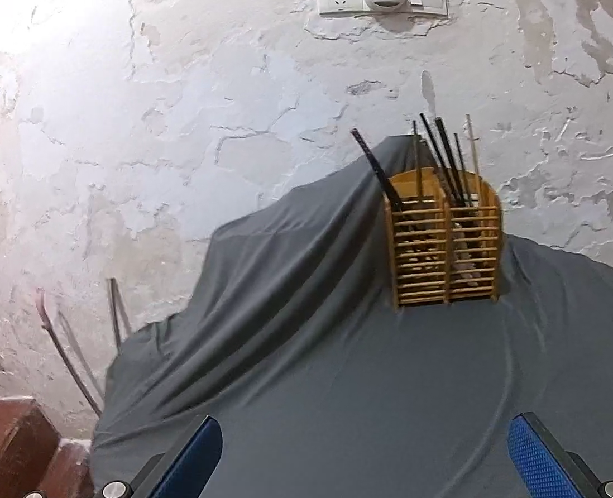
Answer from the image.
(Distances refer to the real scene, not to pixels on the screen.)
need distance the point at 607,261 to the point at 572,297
0.679m.
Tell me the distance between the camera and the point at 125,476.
0.249m.
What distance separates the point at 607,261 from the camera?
0.758m.
